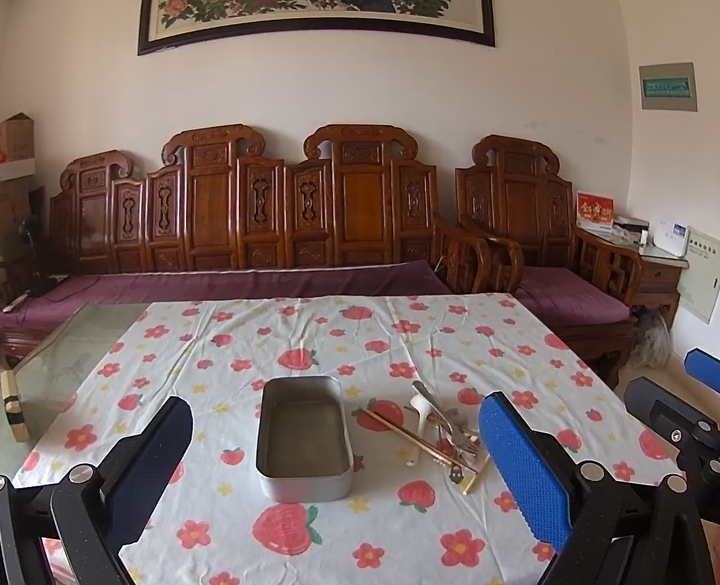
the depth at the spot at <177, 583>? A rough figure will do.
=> 25 cm
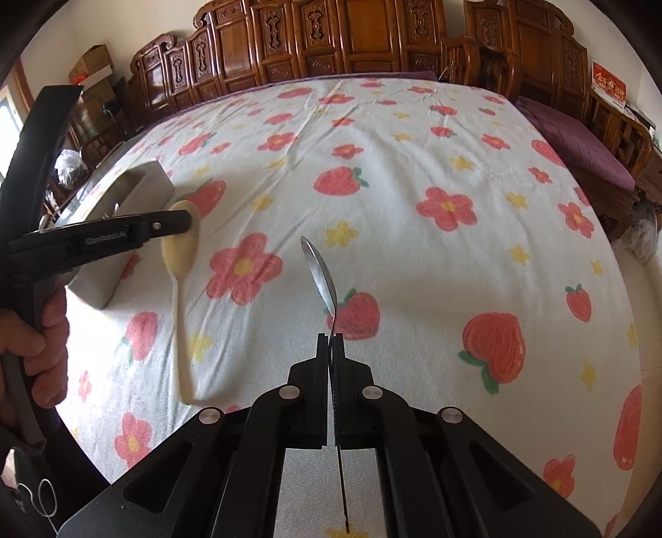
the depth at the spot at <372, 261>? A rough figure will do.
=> 18 cm
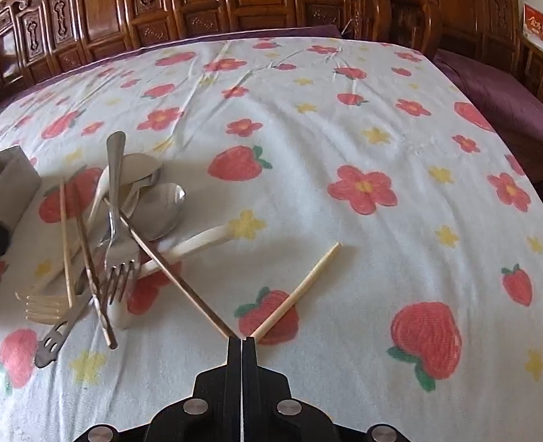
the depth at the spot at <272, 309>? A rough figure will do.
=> 17 cm
